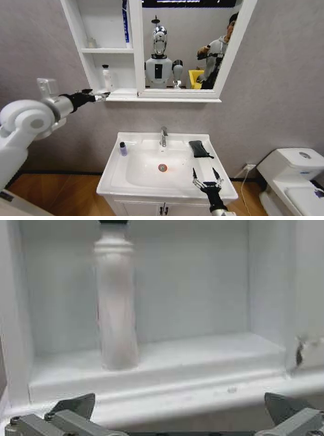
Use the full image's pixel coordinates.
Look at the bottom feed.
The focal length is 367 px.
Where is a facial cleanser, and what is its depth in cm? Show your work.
Position in the image: (116, 291)
Edge pixels: (96, 291), (133, 289)
Span in the image = sqrt((133 - 96)^2 + (291 - 289)^2) = 37 px
Actual span: about 3.5 cm
Distance from the camera = focal length * actual span / span in the image = 367 * 3.5 / 37 = 34.7 cm
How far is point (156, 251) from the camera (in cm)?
43.6
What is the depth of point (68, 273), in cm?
41.6
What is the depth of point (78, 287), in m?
0.421
